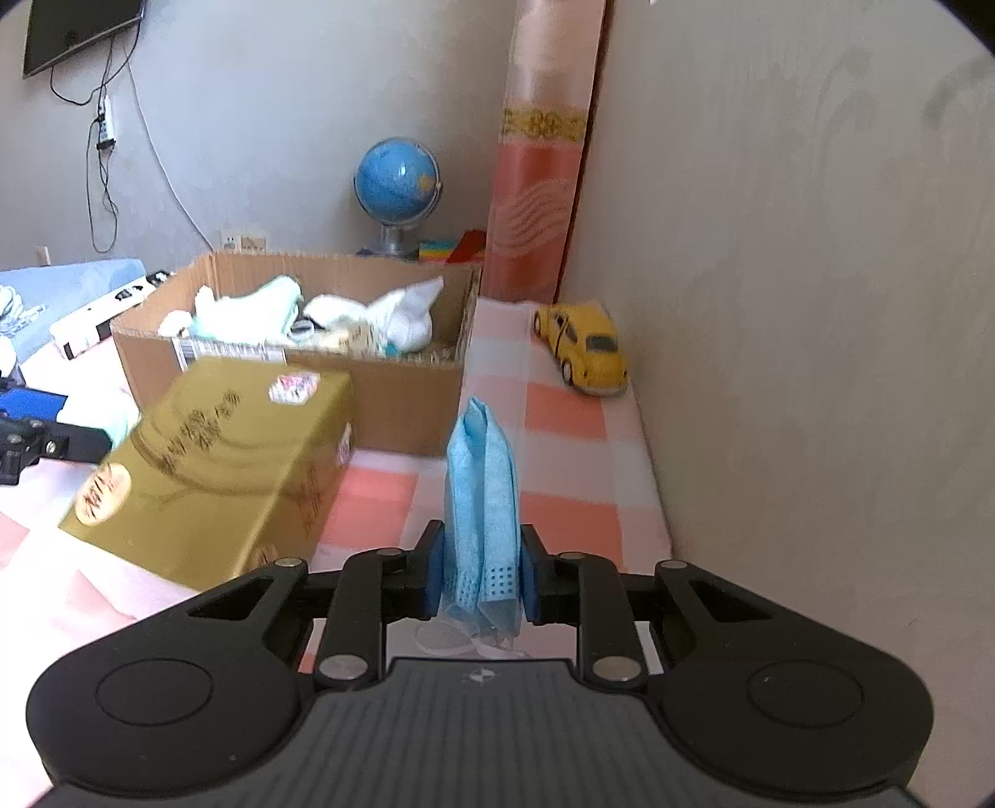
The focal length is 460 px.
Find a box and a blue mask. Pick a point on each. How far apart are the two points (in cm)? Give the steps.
Box: at (222, 481), depth ≈ 15.4 cm
Blue mask: at (482, 486), depth ≈ 13.5 cm
Gap in the image plane ≈ 9.8 cm
Depth gap = 15.4 - 13.5 = 1.9 cm
Straight-line distance = √(gap in the image plane² + depth gap²) = √(9.8² + 1.9²) = 10.0 cm
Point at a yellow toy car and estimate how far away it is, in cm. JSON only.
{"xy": [582, 337], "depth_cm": 33.4}
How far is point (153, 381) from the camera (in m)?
0.237
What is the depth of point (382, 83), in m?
0.917
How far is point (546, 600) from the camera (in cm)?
9.1
